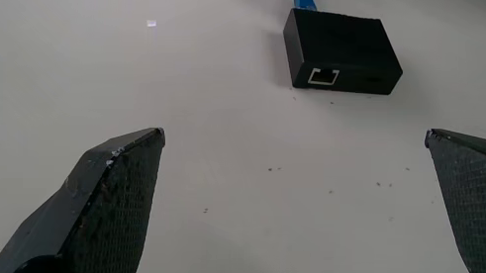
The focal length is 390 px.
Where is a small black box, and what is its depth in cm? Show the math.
Location: (336, 51)
Opposite edges: (286, 47), (395, 55)
Size in the image = sqrt((395 - 286)^2 + (55 - 47)^2) = 109 px
Real size: about 5.3 cm
Depth = focal length * real size / size in the image = 390 * 5.3 / 109 = 19.0 cm
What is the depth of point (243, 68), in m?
0.18
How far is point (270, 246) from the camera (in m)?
0.12
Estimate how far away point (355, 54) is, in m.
0.18
